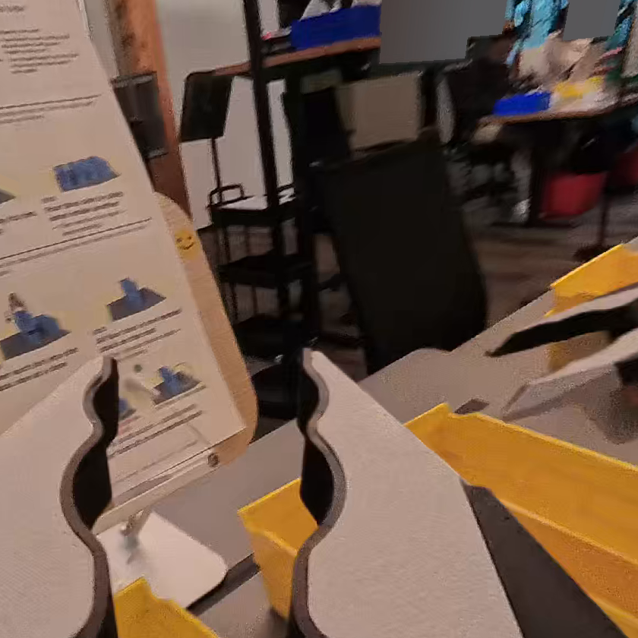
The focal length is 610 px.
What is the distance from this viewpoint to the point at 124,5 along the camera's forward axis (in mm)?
2881

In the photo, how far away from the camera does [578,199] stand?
15.321ft

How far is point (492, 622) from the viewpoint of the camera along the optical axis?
0.236 ft

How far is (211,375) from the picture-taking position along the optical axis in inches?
19.90

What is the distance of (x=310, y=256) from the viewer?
111.99 inches

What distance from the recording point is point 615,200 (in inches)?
206.02

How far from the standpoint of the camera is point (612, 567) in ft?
1.37

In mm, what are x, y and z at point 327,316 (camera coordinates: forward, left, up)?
(3387, -16, -8)

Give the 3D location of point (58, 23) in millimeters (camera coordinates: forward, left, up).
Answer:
(479, 203, 222)

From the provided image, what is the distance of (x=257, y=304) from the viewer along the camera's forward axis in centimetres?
355.6

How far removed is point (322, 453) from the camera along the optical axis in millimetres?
100

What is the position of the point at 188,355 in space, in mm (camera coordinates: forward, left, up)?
(495, 110, -32)
